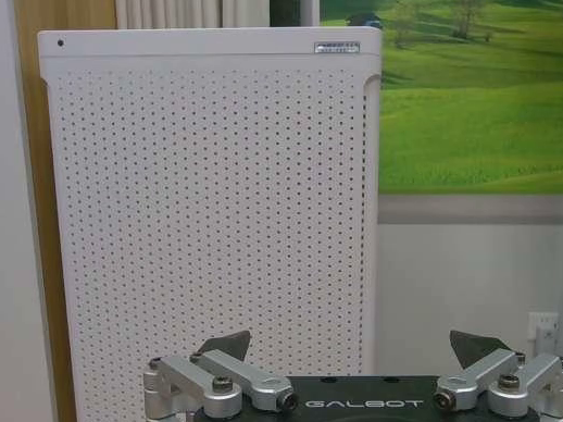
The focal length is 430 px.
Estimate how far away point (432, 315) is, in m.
1.27
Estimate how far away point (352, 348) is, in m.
0.74
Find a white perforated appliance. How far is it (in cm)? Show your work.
Position in the image: (216, 150)
Edges: (63, 264), (373, 259)
Apparent size = √((373 - 63)² + (264 - 259)²) = 310 px
Physical size ≈ 54.5 cm
Depth = focal length × physical size / apparent size = 430 × 54.5 / 310 = 75.6 cm
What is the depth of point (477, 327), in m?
1.27
